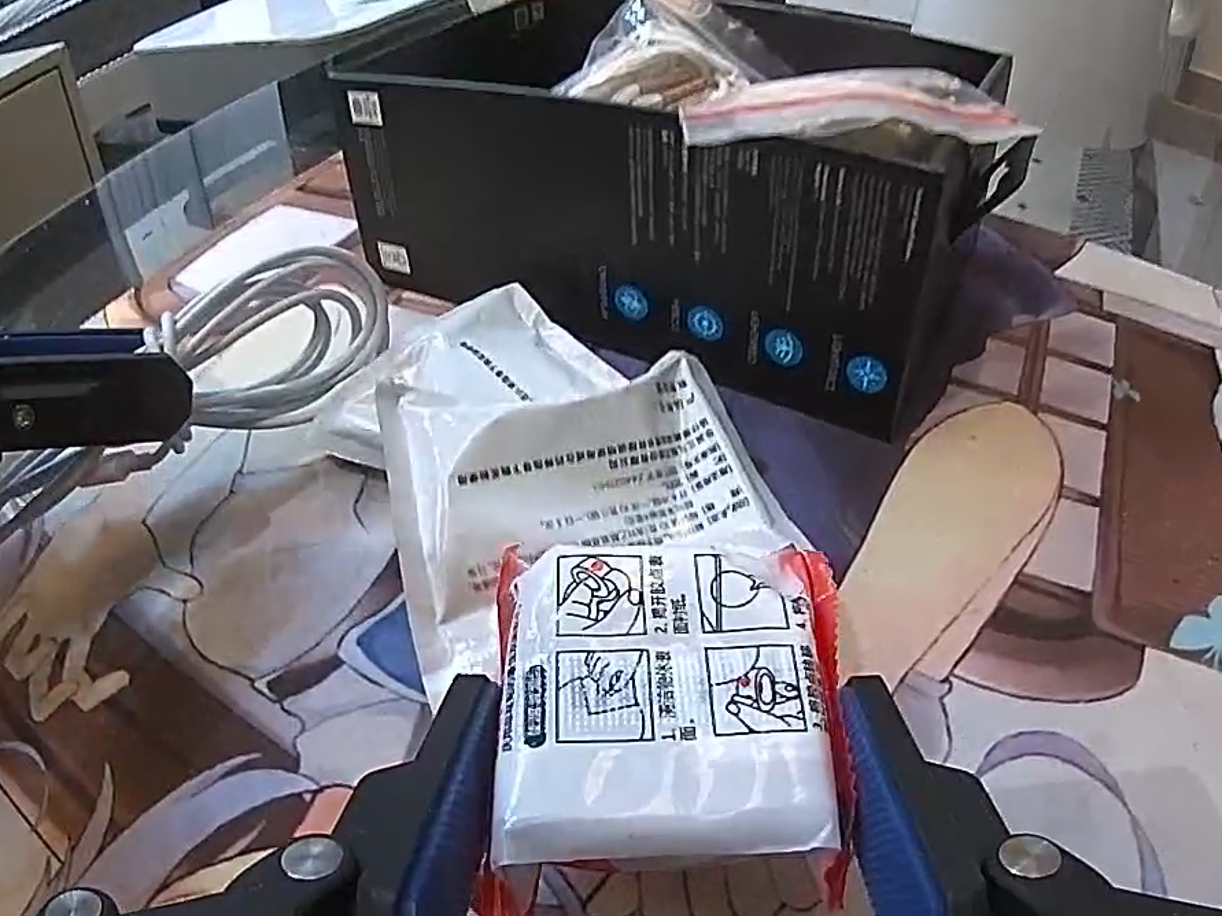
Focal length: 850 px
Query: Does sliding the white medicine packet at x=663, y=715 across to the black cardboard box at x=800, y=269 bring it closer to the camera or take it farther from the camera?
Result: Farther.
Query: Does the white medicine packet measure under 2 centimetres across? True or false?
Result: False.
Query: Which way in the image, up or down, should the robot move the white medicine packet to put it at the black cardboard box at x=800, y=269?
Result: Up.
